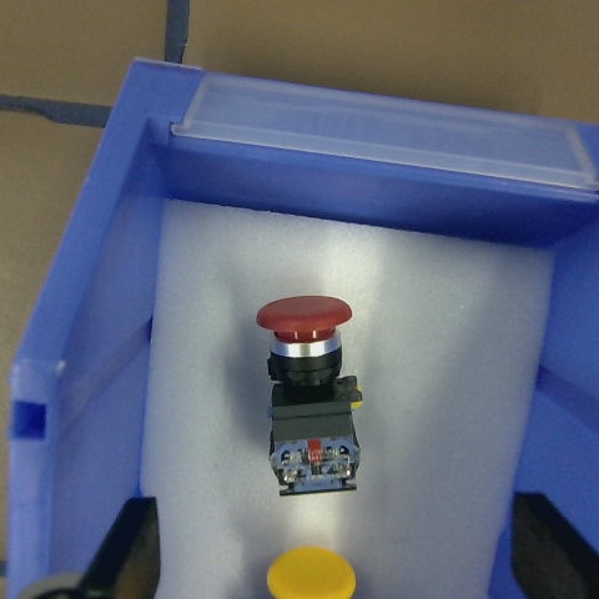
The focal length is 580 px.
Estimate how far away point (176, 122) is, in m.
0.205
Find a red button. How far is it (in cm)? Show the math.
Position in the image: (302, 318)
Edges: (256, 318), (348, 318)
Size in pixels = 348 - 256 = 92 px
Actual size: about 3.6 cm
Depth = focal length * actual size / size in pixels = 580 * 3.6 / 92 = 22.7 cm
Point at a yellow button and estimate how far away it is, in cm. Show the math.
Position in the image: (307, 573)
Edges: (268, 572), (353, 572)
Size in pixels = 353 - 268 = 85 px
Actual size: about 3.8 cm
Depth = focal length * actual size / size in pixels = 580 * 3.8 / 85 = 25.9 cm
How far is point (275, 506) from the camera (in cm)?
27.1
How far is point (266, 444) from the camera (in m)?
0.266
